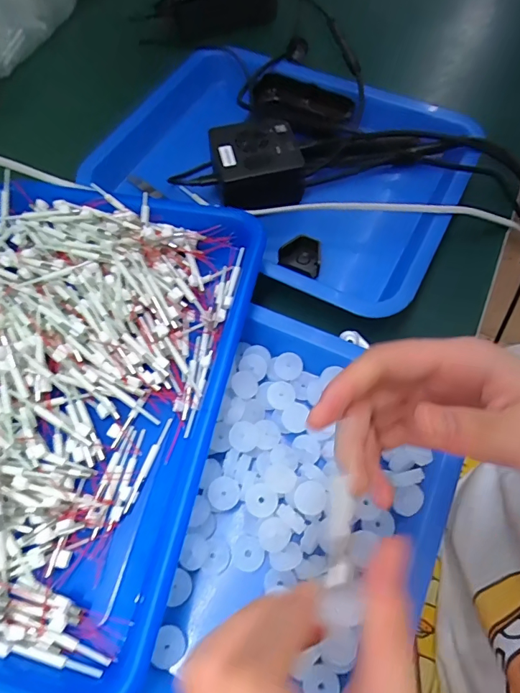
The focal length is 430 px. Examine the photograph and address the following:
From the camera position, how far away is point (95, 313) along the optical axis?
30.0 cm

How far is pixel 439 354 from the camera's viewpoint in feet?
0.608

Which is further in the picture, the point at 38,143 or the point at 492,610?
the point at 38,143

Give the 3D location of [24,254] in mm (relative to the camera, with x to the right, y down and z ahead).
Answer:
(-182, -71, 331)

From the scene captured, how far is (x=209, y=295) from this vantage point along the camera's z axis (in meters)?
0.328

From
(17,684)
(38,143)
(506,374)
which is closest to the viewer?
(506,374)

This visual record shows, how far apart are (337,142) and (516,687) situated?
1.525 ft

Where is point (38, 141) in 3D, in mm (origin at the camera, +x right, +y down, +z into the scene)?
(-276, -256, 535)

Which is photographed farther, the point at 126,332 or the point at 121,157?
the point at 121,157

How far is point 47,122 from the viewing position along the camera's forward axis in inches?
20.76

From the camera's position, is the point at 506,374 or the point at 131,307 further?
the point at 131,307

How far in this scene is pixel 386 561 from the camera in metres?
0.144

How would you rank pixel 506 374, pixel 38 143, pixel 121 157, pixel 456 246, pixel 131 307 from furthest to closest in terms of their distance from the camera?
1. pixel 38 143
2. pixel 121 157
3. pixel 456 246
4. pixel 131 307
5. pixel 506 374

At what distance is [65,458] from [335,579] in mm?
191

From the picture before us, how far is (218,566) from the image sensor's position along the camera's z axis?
0.277 metres

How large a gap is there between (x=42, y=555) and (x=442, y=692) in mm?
359

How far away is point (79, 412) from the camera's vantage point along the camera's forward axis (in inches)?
11.07

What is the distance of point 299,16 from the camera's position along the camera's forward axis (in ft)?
1.520

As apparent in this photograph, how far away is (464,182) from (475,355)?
28.5 centimetres

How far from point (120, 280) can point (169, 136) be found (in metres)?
0.226

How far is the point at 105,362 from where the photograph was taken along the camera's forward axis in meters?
0.294

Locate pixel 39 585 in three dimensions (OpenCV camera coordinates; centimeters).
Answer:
(-12.7, 13.8, 24.4)

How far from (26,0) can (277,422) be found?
23.35 inches
